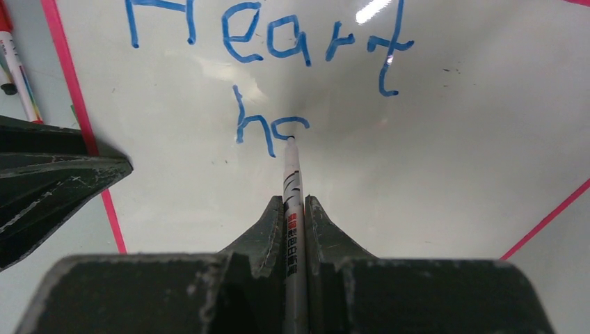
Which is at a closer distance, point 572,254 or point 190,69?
point 190,69

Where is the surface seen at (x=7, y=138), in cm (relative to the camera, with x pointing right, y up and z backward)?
(-14.8, 1.5, -15.1)

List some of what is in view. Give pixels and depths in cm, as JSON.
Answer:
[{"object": "white marker", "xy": [292, 175], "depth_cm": 15.1}]

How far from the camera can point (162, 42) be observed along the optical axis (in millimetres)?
146

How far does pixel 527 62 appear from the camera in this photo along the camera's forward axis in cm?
16.0

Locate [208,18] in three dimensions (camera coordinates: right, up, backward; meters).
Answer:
(-0.042, 0.070, -0.140)

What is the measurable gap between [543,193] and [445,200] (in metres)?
0.077

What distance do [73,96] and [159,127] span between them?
4.6 centimetres

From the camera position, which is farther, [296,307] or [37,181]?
[37,181]

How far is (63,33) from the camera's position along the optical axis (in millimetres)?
142

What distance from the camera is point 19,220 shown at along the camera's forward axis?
6.11 inches

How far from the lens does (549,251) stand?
0.346 meters

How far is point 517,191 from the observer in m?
0.226

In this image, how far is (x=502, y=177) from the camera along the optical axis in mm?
216

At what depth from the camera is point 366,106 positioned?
0.174 meters

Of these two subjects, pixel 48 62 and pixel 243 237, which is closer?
pixel 243 237

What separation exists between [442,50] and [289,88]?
82 millimetres

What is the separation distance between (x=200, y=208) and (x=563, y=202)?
28.7 centimetres
